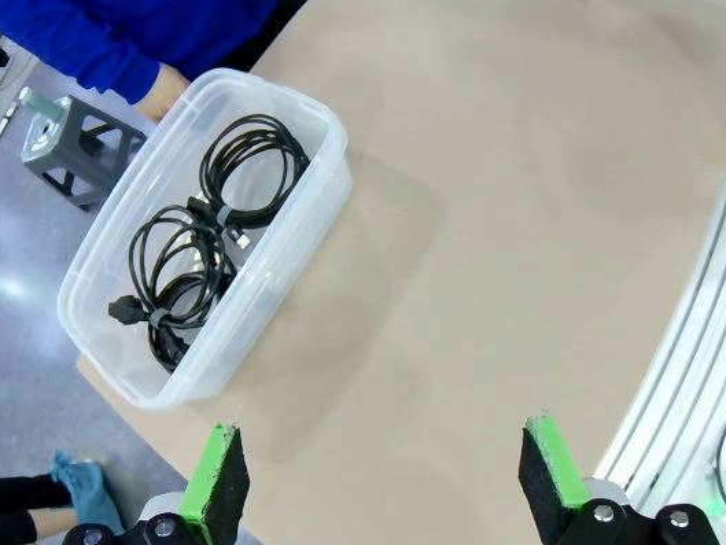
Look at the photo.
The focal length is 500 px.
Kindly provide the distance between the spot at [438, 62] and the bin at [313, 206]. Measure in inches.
Close to 10.0 in.
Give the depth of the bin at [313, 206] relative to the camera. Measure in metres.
It's roughly 0.475 m from the lens.
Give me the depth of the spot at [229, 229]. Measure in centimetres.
Roughly 51.7 cm from the viewpoint.
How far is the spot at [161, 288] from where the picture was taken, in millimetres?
It's 569 mm away.
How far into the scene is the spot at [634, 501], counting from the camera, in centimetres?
Maybe 49.2 cm.
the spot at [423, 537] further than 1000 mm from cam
no
